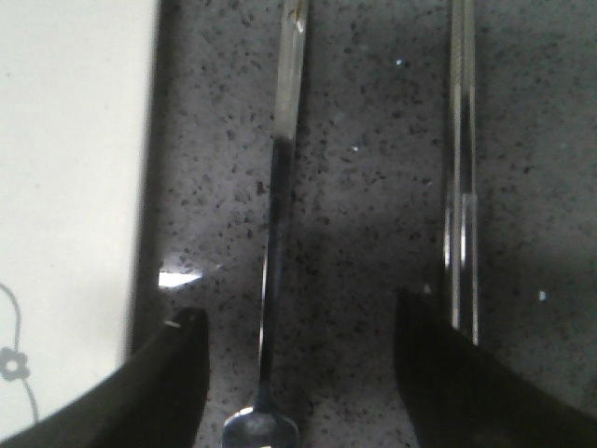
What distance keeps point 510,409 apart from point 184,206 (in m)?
0.114

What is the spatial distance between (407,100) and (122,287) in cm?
11.3

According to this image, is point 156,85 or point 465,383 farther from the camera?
point 156,85

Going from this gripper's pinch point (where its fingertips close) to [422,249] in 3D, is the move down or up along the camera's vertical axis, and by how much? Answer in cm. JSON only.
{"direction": "up", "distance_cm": 2.0}

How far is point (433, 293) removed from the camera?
157 millimetres

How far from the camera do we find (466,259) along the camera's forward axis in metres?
0.156

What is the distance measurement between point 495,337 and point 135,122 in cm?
14.0

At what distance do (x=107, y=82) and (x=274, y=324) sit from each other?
9.7cm

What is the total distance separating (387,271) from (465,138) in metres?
0.051

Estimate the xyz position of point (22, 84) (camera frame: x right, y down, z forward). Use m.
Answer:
(-0.088, -0.042, 0.150)

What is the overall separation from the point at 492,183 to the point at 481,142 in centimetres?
1.4

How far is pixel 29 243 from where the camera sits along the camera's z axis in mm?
151

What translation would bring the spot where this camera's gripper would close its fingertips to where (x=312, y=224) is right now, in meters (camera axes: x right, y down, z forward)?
(0.003, -0.028, 0.039)

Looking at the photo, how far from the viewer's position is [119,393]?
0.077 meters

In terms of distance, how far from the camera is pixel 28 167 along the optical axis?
151 mm

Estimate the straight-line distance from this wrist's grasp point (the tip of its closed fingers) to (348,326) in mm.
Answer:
43

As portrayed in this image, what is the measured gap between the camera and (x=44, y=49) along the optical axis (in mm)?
149

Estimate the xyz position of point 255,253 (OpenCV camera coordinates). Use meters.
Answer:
(-0.014, 0.014, 0.155)

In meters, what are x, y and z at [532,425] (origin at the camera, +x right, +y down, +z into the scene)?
(0.033, 0.029, 0.065)

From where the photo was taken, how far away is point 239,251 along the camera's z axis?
0.155 meters

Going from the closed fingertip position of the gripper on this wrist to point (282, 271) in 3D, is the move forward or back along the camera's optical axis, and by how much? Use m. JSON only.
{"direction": "forward", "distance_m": 0.039}

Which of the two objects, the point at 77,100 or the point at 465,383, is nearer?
the point at 465,383

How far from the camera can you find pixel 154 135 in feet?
0.501

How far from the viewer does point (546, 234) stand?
15.7 centimetres
